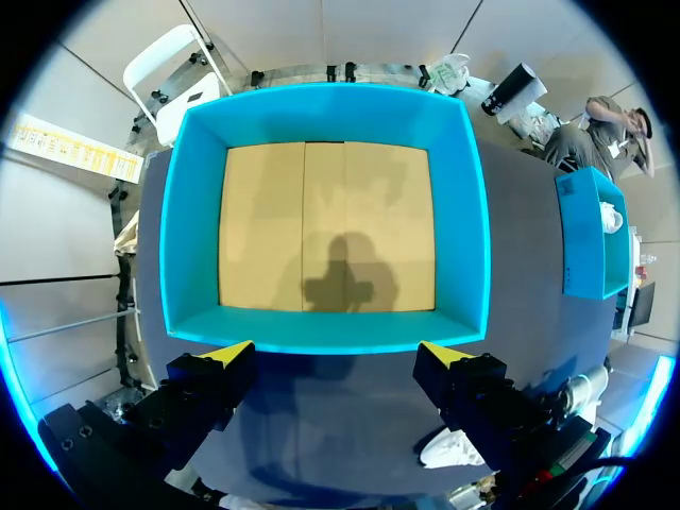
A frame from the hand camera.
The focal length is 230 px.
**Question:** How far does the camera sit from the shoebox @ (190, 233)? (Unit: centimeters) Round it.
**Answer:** 26 cm.

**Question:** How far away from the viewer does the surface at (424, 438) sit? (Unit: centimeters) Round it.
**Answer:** 34 cm.

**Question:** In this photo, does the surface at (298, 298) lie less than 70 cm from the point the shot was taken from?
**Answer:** Yes.

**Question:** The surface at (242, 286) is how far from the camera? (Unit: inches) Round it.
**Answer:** 13 in.

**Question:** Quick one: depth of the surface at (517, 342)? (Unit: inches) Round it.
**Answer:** 14 in.

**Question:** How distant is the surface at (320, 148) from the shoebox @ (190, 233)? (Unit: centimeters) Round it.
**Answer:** 24 cm.

